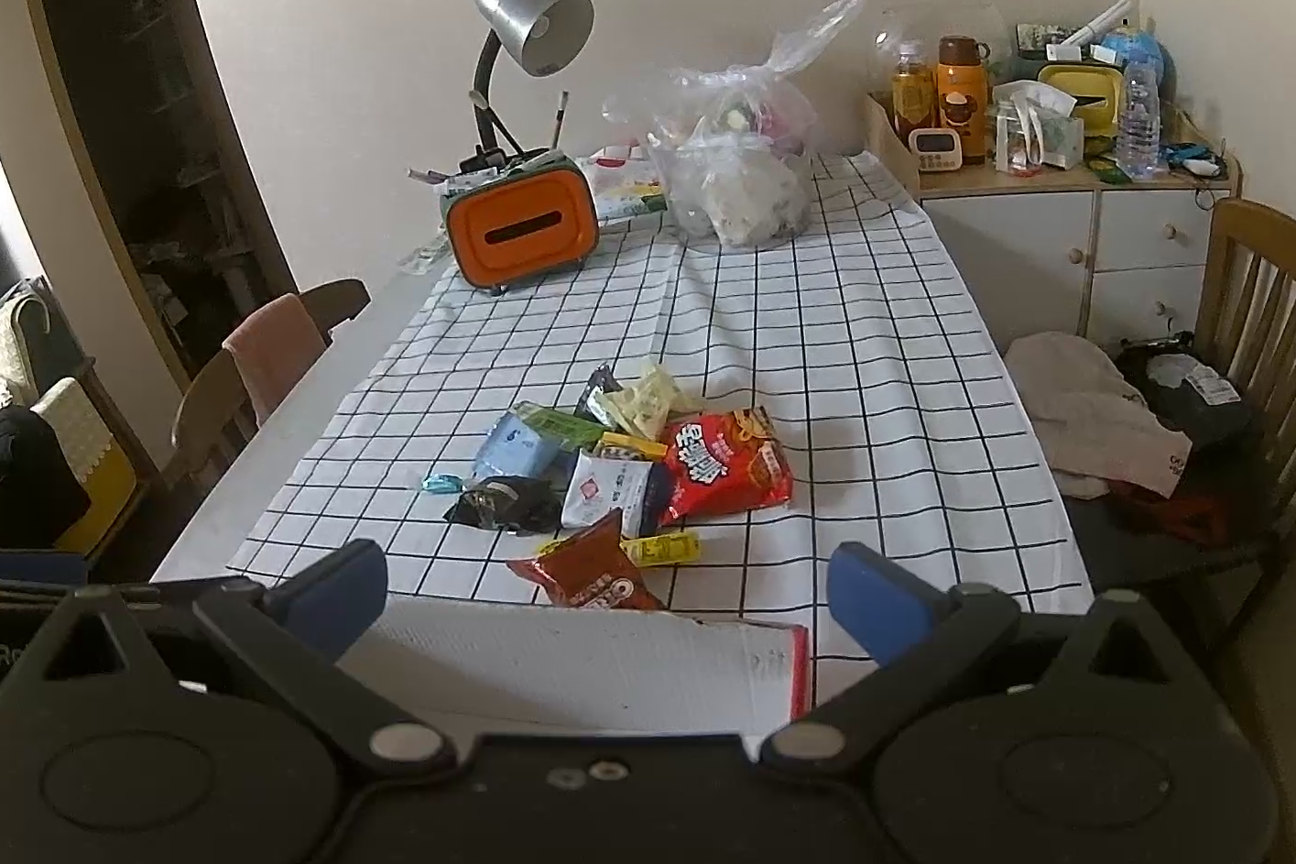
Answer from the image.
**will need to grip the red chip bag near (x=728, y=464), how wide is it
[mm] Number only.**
83

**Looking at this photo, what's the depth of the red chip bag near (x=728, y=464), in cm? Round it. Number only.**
48

